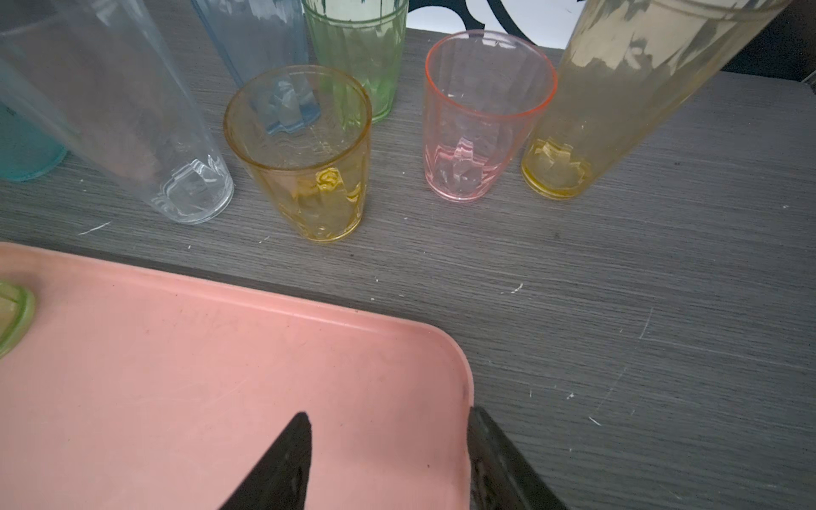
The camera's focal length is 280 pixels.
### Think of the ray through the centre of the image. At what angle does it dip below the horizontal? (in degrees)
63 deg

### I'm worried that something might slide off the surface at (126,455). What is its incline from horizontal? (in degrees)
0 deg

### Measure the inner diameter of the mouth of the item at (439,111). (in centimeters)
7.5 centimetres

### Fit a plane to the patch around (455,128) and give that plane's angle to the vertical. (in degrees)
6 deg

